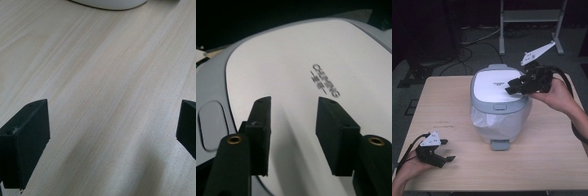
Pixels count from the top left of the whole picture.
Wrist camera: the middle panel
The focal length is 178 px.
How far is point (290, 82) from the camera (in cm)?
14.8
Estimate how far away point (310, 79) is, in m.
0.148
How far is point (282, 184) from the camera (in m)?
0.108
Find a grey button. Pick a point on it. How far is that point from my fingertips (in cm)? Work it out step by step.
Where the fingertips would meet: at (290, 111), depth: about 11.2 cm
Grey button: at (211, 131), depth: about 12.9 cm
Ahead = object depth - fingertip depth = 12.9 - 11.2 = 1.7 cm
Right of the fingertips: about -5.6 cm
Down from the fingertips: about 1.5 cm
Straight-line distance = sqrt(ahead^2 + right^2 + down^2) = sqrt(1.7^2 + (-5.6)^2 + 1.5^2) = 6.0 cm
